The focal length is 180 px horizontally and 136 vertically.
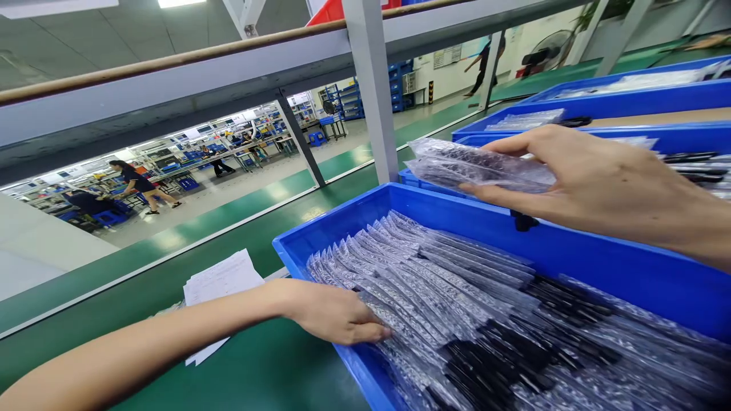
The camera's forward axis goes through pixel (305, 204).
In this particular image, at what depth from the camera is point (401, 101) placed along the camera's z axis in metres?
5.766

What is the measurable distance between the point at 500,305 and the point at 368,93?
1.701 feet

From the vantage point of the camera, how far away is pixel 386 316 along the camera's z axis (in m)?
0.272

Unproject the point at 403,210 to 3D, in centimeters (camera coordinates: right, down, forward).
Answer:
(25.8, 2.0, 46.9)

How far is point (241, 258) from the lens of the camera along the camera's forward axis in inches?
23.89

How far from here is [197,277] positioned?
23.83 inches

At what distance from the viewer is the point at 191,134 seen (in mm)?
4921

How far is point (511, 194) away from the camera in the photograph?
158mm

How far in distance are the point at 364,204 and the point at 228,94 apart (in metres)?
0.570

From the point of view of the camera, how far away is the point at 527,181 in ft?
0.509

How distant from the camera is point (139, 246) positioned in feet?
4.315

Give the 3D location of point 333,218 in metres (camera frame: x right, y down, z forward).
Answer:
(0.068, 0.045, 0.432)

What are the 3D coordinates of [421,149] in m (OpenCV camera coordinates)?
(0.109, -0.069, 0.168)

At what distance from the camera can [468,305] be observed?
25.9 centimetres
